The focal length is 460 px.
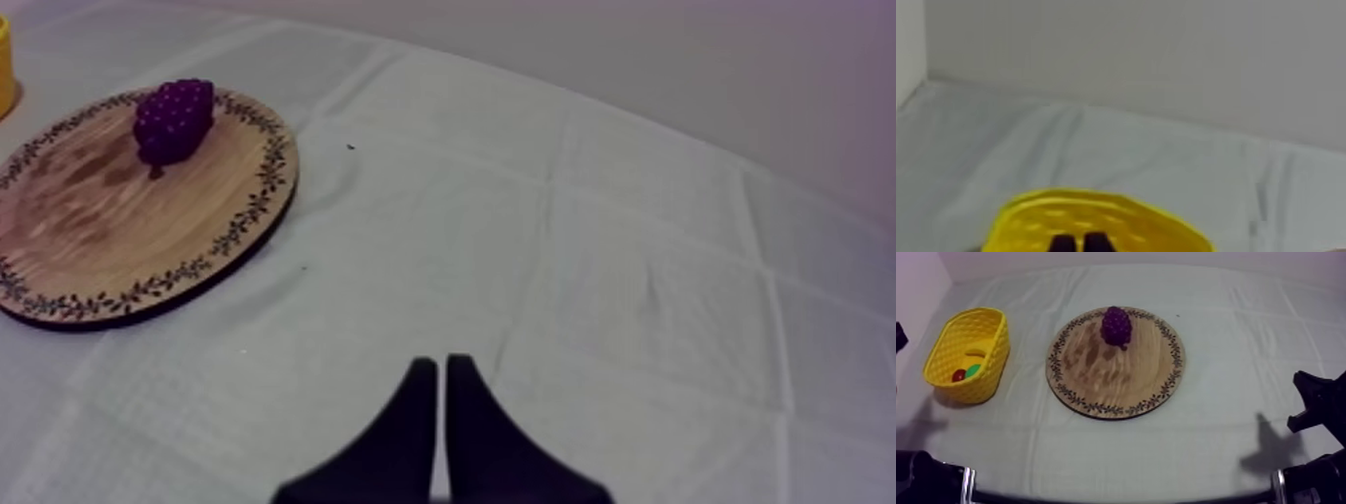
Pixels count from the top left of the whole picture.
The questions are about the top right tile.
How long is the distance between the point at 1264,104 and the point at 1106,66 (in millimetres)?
247

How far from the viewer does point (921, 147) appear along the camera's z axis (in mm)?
578

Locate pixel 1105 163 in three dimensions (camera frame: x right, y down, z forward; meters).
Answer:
(-0.020, 0.050, 0.606)

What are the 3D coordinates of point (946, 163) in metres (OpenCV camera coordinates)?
(-0.223, 0.049, 0.562)

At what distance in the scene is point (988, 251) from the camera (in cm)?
35.0

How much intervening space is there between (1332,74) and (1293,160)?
14.4 centimetres

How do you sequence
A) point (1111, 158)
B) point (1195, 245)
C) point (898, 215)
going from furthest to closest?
point (1111, 158) > point (898, 215) > point (1195, 245)

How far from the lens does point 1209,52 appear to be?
657 mm

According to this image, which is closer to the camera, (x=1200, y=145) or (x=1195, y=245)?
(x=1195, y=245)

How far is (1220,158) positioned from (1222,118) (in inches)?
3.27

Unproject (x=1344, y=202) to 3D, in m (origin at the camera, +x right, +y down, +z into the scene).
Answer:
(0.318, 0.104, 0.592)

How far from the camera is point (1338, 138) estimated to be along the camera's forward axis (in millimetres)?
690

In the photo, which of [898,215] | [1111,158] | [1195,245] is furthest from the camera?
[1111,158]

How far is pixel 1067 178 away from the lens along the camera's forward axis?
22.73 inches

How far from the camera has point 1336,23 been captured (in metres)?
0.61

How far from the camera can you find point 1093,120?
0.68 metres

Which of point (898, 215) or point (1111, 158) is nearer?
point (898, 215)

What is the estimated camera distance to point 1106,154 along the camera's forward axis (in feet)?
2.04

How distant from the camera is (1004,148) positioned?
604 millimetres

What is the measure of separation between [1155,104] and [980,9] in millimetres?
304

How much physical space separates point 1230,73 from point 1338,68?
0.559ft

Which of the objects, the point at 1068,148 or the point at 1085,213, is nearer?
the point at 1085,213

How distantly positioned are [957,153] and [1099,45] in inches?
10.10
